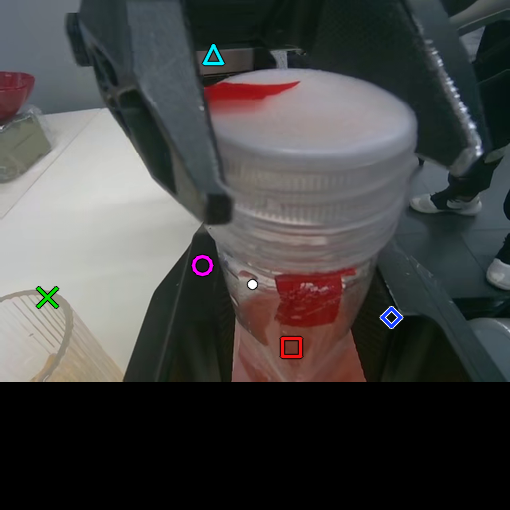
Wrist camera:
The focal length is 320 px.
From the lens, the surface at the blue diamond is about 2.2 inches away.
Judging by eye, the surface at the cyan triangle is 3.8 inches from the camera.
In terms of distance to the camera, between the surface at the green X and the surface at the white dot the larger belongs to the surface at the green X.
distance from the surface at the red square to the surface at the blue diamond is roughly 0.8 inches
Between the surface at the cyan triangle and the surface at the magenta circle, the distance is 2.6 inches.
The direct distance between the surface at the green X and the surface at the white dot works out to 5.7 inches.
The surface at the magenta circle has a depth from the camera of 2.5 inches.
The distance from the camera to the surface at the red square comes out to 2.4 inches.
